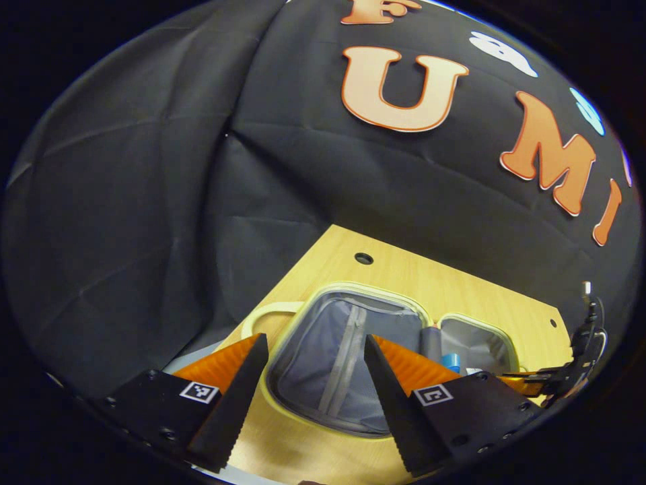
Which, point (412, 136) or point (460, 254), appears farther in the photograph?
point (460, 254)

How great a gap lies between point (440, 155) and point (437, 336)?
0.480m

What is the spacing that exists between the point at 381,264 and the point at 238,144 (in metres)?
0.634

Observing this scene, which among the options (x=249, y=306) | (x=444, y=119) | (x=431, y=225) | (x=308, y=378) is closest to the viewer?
(x=308, y=378)

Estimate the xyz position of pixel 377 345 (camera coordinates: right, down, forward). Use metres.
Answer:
(0.037, 0.078, 0.126)

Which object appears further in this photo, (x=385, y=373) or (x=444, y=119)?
(x=444, y=119)

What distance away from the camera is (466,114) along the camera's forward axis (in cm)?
36.1

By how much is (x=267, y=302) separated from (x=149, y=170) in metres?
0.503

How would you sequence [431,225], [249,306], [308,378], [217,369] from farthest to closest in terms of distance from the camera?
[249,306], [431,225], [308,378], [217,369]

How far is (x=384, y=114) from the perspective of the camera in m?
0.446

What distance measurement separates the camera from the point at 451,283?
59.5cm

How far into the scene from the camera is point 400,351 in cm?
11.2

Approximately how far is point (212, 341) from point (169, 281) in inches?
22.46

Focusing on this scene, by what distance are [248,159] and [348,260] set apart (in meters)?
0.491

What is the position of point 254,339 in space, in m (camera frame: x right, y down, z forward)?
(-0.047, 0.075, 0.130)

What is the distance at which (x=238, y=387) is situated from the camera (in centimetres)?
7.3

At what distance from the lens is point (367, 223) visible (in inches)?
26.23

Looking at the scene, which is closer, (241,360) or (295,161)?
(241,360)

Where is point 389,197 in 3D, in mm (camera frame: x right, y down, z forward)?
(192, -149, 586)

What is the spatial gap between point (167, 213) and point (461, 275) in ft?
3.249

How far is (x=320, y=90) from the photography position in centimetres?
45.7

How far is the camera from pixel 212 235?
75.6 cm

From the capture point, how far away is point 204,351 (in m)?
0.902
